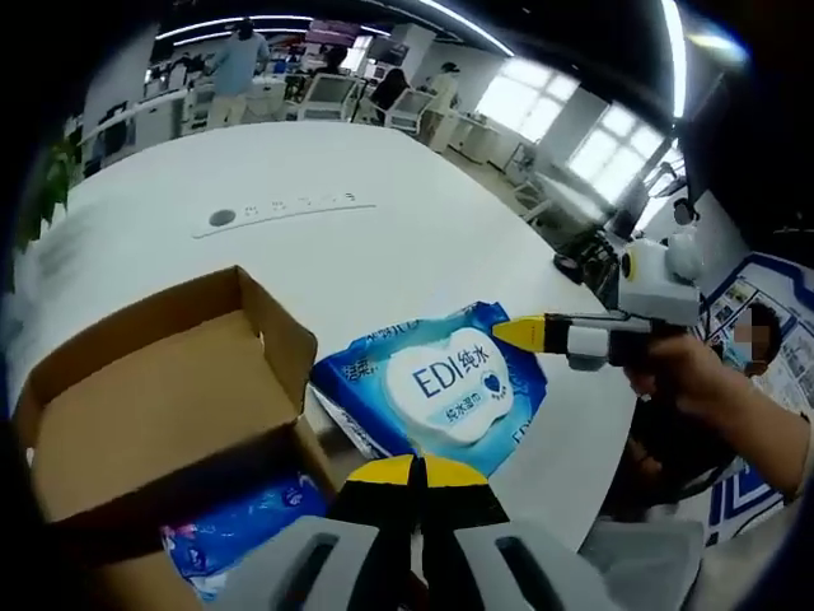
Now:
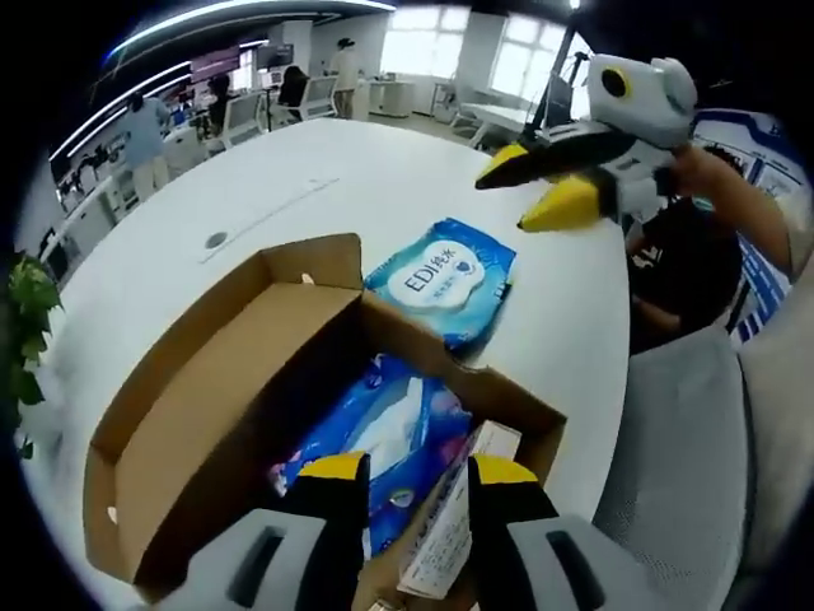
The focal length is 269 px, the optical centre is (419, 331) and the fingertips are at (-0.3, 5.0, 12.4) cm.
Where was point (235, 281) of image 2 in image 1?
[201, 291]
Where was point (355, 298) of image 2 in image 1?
[287, 423]
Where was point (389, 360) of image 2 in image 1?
[312, 489]
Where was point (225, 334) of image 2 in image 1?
[171, 345]
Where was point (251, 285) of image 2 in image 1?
[217, 301]
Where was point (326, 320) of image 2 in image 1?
[252, 431]
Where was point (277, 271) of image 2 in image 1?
[246, 300]
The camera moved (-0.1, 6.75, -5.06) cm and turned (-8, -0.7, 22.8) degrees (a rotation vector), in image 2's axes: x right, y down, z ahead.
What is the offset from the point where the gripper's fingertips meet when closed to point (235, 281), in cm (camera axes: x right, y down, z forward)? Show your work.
Match in image 1: (201, 291)
Lens distortion: too large to triangulate
Depth by eye: about 22.1 cm
Right of the camera: about -18.5 cm
Down from the camera: about -5.0 cm
Offset = (right, down, depth) - fingertips = (-18.5, -5.0, 22.1) - (-0.3, 5.0, 12.4) = (-18.2, -10.0, 9.7) cm
Is that point where the fingertips would close? no
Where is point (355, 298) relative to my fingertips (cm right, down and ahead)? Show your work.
Match in image 1: (287, 423)
Lens distortion: too large to triangulate
Depth by eye: about 16.5 cm
Right of the camera = (x - centre x) * depth / focal length = (355 - 419) * 16.5 / 269 = -3.9 cm
Down from the camera = (y - centre y) * depth / focal length = (298 - 331) * 16.5 / 269 = -2.0 cm
Offset = (right, down, depth) - fingertips = (-3.9, -2.0, 16.5) - (-0.3, 5.0, 12.4) = (-3.6, -7.0, 4.1) cm
Is that point where the fingertips would close? no
